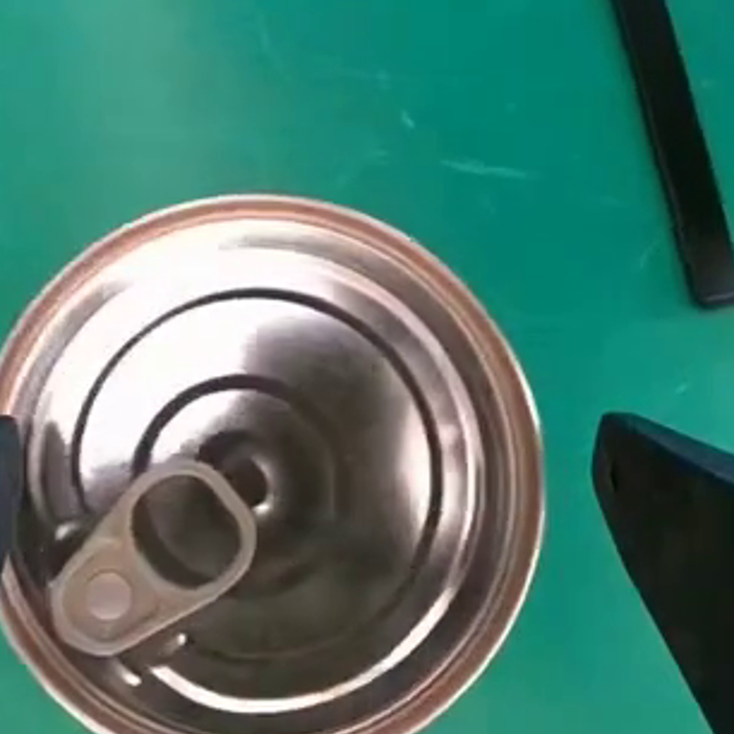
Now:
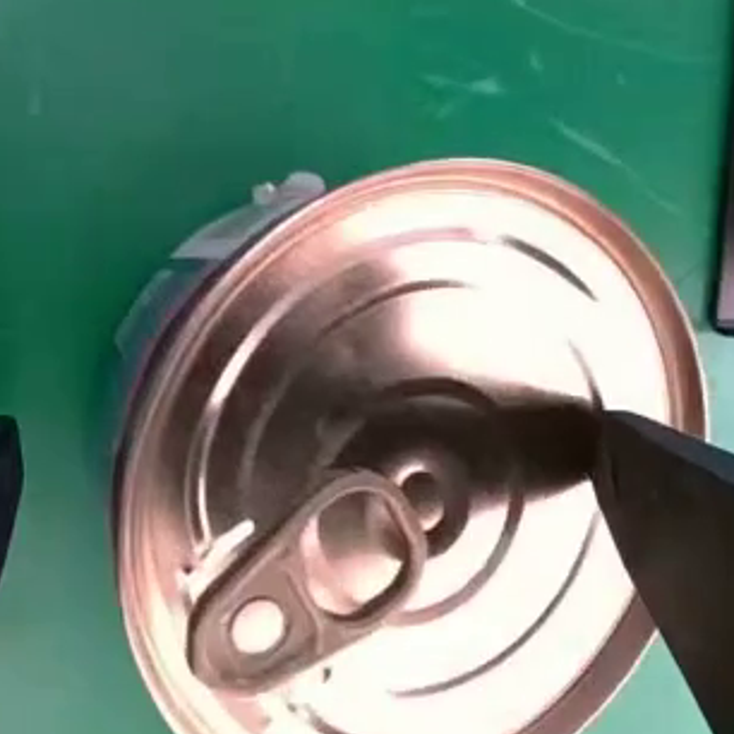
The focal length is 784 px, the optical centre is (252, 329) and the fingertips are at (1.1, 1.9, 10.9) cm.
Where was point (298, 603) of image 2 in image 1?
[139, 575]
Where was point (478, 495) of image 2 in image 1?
[316, 477]
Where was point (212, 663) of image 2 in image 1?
[73, 629]
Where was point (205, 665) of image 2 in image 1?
[67, 631]
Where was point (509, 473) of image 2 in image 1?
[325, 459]
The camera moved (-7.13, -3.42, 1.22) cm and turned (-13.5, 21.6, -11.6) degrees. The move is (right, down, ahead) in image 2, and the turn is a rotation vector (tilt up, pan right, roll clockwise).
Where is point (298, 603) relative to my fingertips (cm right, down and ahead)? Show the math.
In image 1: (139, 575)
Lens distortion: small
With the camera's turn undone = (139, 575) rotated by (13.5, -21.6, 11.6) degrees = (-219, 341)
Disparity in x = -219 − 298 = -517 px
Pixels from centre = -219 − 252 = -471 px
Depth = (focal length × move right − pixels from centre × move ahead) / disparity = (784 × (-7.13) − (-471) × 1.22) / (-517) = (-5589.92 − (-574.62)) / (-517) = -5015.3 / (-517) = 9.7 cm
Right of the camera = (x − centre x) × depth / focal length = (298 − 252) × 9.7 / 784 = 0.6 cm
Down from the camera = (y − centre y) × depth / focal length = (603 − 329) × 9.7 / 784 = 3.4 cm
From the fingertips = (right, down, depth) − fingertips = (0.6, 3.4, 9.7) − (1.1, 1.9, 10.9) = (-0.5, 1.5, -1.2) cm
Between the fingers? maybe
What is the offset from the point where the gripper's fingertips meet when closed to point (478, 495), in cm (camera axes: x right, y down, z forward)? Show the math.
In image 1: (316, 477)
Lens distortion: small
With the camera's turn undone = (316, 477) rotated by (13.5, -21.6, 11.6) degrees = (2, 271)
Disparity in x = 2 − 478 = -476 px
Pixels from centre = 2 − 252 = -250 px
Depth = (focal length × move right − pixels from centre × move ahead) / disparity = (784 × (-7.13) − (-250) × 1.22) / (-476) = (-5589.92 − (-305)) / (-476) = -5284.92 / (-476) = 11.1 cm
Right of the camera = (x − centre x) × depth / focal length = (478 − 252) × 11.1 / 784 = 3.2 cm
Down from the camera = (y − centre y) × depth / focal length = (495 − 329) × 11.1 / 784 = 2.4 cm
From the fingertips = (right, down, depth) − fingertips = (3.2, 2.4, 11.1) − (1.1, 1.9, 10.9) = (2.1, 0.5, 0.2) cm
Between the fingers? maybe
